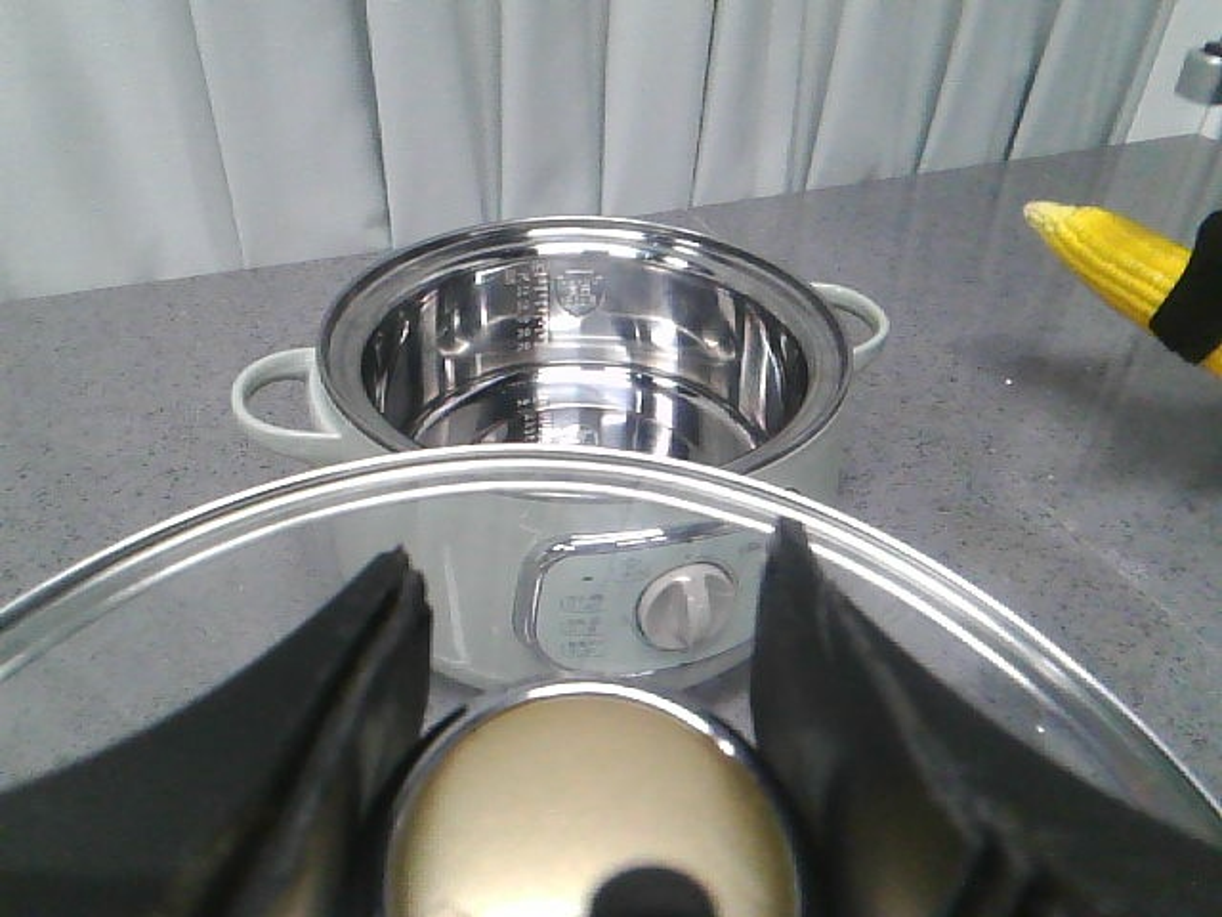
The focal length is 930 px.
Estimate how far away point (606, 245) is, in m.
0.512
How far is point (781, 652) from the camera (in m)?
0.114
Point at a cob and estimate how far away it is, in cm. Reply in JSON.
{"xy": [1159, 285], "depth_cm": 49.6}
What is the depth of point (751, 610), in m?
0.309
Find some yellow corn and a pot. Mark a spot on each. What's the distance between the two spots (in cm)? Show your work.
Yellow corn: pixel (1121, 258), depth ≈ 51.7 cm
Pot: pixel (631, 335), depth ≈ 52.6 cm
Difference in the image plane ≈ 27.1 cm
Depth difference = 52.6 − 51.7 = 0.9 cm
Total distance = √(difference in the image plane² + depth difference²) = √(27.1² + 0.9²) = 27.1 cm
